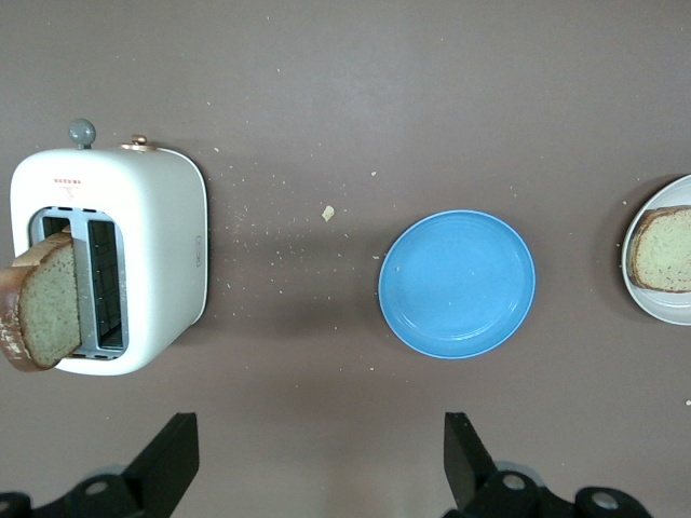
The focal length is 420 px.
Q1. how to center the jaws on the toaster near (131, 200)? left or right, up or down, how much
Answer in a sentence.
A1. To point right at the toaster near (131, 200), I need to shift 7.3 inches to the left and 4.0 inches up.

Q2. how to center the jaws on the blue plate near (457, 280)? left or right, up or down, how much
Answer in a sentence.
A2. To point right at the blue plate near (457, 280), I need to shift 5.9 inches to the right and 0.3 inches up.

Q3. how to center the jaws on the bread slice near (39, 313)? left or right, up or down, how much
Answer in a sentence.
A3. To point right at the bread slice near (39, 313), I need to shift 9.8 inches to the left and 0.2 inches up.

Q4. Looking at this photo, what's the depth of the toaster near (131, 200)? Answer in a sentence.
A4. The depth at the toaster near (131, 200) is 14.8 inches.

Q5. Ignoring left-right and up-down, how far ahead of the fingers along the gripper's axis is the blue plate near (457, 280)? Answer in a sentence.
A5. The along-axis distance from the fingertips to the blue plate near (457, 280) works out to 15.1 inches.

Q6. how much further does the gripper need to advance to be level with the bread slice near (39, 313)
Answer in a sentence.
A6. Along the tool axis, the bread slice near (39, 313) sits beyond the tool tip by 7.2 inches.

